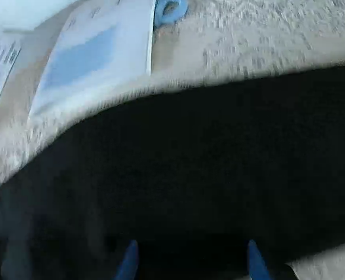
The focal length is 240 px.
> Could you estimate how far the black garment seen at <252, 156> is from the camera?
A) 13.2 cm
B) 9.0 cm
A
> Give the depth of the point at <47, 90> relative to the camera.
A) 24.6 cm
B) 15.5 cm
A
> Is the separation between the point at <185, 27> and the camera under 12 cm?
A) Yes
B) No
B
> With the point at <315, 16> as zero, what's the depth of the point at <107, 58>?
A) 22.1 cm
B) 2.9 cm
C) 11.2 cm
D) 5.7 cm
D
> Give me the depth of the cream textured cover seen at <331, 29>.
A) 15.3 cm
B) 7.6 cm
A
> Judging by depth only, is the point at <249, 42> nearer to the viewer than the point at <251, 111>?
A) Yes
B) No
B
> how far away is the point at <251, 111> from the black garment seen at <252, 156>
A) 3.0 cm
B) 6.5 cm
C) 0.7 cm
D) 1.4 cm
A
> What is the depth value of the point at <226, 17>?
A) 19.6 cm
B) 5.7 cm
C) 10.6 cm
D) 36.3 cm
A
